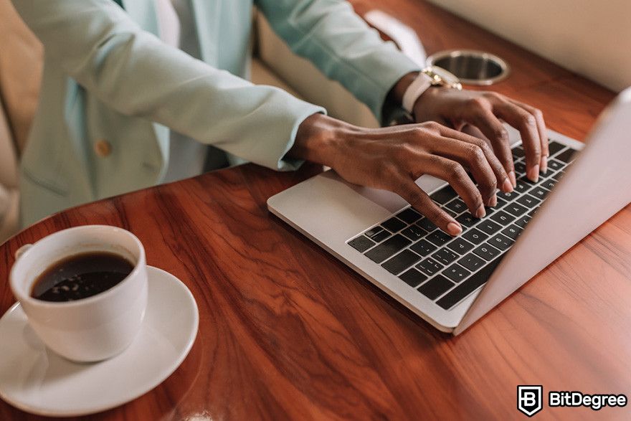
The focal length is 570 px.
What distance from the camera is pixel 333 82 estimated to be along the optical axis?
1.03m

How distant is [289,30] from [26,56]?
0.60 meters

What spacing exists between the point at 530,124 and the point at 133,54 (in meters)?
0.56

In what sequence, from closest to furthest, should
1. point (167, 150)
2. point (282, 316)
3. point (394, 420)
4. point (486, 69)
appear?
1. point (394, 420)
2. point (282, 316)
3. point (167, 150)
4. point (486, 69)

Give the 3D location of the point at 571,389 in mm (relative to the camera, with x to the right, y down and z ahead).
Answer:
(228, 159, 503)

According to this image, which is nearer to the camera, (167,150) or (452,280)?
(452,280)

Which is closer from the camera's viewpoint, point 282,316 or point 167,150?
point 282,316

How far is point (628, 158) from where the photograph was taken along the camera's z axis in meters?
0.50

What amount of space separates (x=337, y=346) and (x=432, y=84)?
1.69 feet

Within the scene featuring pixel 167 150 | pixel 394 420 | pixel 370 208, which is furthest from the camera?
pixel 167 150

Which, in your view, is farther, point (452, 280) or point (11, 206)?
point (11, 206)

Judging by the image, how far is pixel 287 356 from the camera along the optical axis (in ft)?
1.72

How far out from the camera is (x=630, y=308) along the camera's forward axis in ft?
1.94

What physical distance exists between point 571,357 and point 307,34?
75cm

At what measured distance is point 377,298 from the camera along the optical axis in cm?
59

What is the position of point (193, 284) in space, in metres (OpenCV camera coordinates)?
(-0.13, 0.08, 0.60)

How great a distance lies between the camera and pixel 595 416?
0.48 metres

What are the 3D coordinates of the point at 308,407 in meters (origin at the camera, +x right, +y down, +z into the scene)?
(-0.01, 0.17, 0.48)

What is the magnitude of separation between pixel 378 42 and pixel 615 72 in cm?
44

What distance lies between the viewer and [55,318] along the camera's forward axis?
438mm

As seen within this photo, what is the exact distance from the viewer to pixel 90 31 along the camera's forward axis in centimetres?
80

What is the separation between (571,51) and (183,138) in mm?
757

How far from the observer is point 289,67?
144 cm
